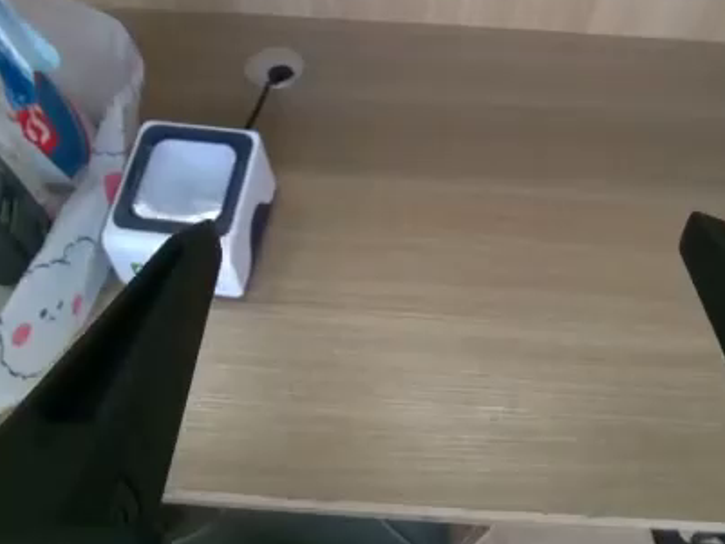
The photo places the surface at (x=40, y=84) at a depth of forty-three centimetres.
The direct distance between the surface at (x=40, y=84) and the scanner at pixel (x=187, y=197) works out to thirteen centimetres.
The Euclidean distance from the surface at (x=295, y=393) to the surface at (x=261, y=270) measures ten centimetres.
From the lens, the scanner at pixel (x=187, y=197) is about forty-two centimetres away.
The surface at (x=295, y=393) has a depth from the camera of forty-one centimetres.
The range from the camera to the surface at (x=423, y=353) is forty-three centimetres.
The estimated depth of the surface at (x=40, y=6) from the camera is forty-six centimetres.
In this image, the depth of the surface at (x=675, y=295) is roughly forty-five centimetres.
